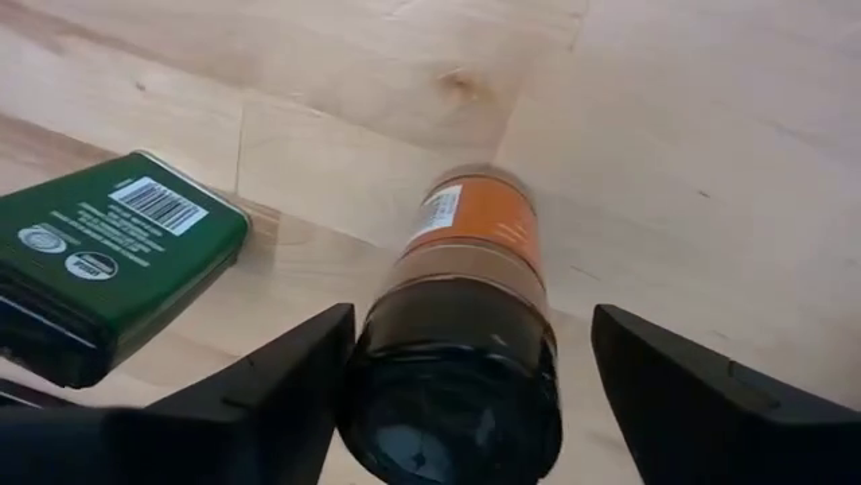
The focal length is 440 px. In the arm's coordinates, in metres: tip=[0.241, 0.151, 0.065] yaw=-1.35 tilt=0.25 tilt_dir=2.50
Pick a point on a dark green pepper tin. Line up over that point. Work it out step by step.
Dark green pepper tin: at (115, 256)
Going straight down, the gripper lands at: (475, 318)
Error right in the image ≈ -0.120 m
Error up in the image ≈ -0.003 m
Image right, in the arm's axes = (cos(yaw), sin(yaw)) = (cos(-1.35), sin(-1.35)) = (0.219, -0.976)
Image up, in the arm's axes = (-sin(yaw), cos(yaw)) = (0.976, 0.219)
Move = error right × image right + error up × image up = -0.120 × (0.219, -0.976) + (-0.003) × (0.976, 0.219) = (-0.029, 0.116) m
New position = tip + move = (0.241, 0.151) + (-0.029, 0.116) = (0.212, 0.267) m
Length of the move = √((-0.029)² + 0.116²) = 0.120 m
Lined up to begin with (within 0.02 m)? 0.120 ≥ 0.02, so no
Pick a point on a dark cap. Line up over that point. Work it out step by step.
Dark cap: at (464, 324)
Going straight down, the gripper lands at: (475, 318)
Error right in the image ≈ 0.000 m
Error up in the image ≈ 0.016 m
Image right, in the arm's axes = (cos(yaw), sin(yaw)) = (cos(-1.35), sin(-1.35)) = (0.219, -0.976)
Image up, in the arm's axes = (-sin(yaw), cos(yaw)) = (0.976, 0.219)
Move = error right × image right + error up × image up = 0.000 × (0.219, -0.976) + 0.016 × (0.976, 0.219) = (0.016, 0.004) m
New position = tip + move = (0.241, 0.151) + (0.016, 0.004) = (0.257, 0.155) m
Length of the move = √(0.016² + 0.004²) = 0.016 m
Lined up to begin with (within 0.02 m)? 0.016 < 0.02, so yes
